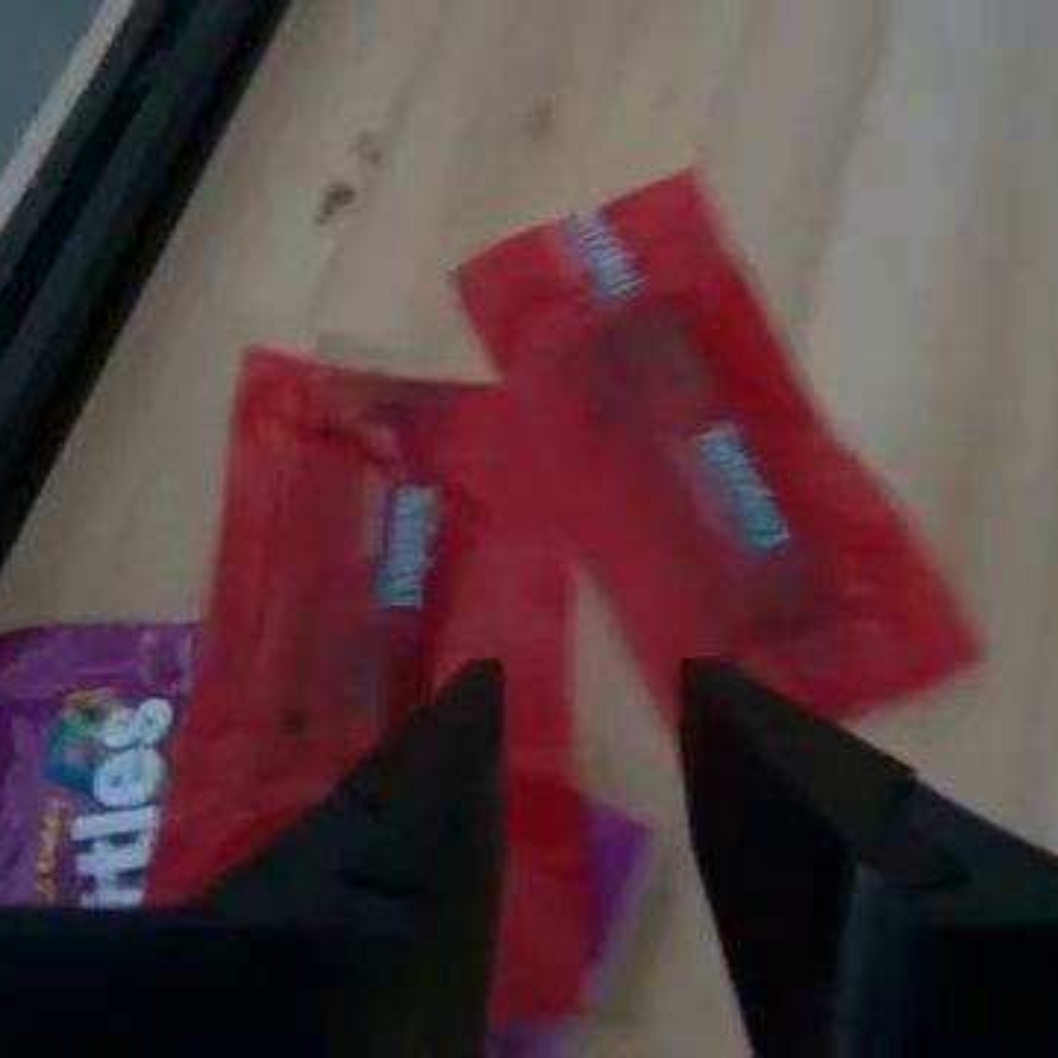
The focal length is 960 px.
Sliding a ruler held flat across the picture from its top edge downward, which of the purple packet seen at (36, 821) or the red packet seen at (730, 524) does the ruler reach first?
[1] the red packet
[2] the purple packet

[1] the red packet

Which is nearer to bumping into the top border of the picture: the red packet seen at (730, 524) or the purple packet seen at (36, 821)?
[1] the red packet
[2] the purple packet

[1] the red packet

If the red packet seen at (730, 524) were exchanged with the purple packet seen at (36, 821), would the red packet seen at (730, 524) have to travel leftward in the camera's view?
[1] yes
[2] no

[1] yes

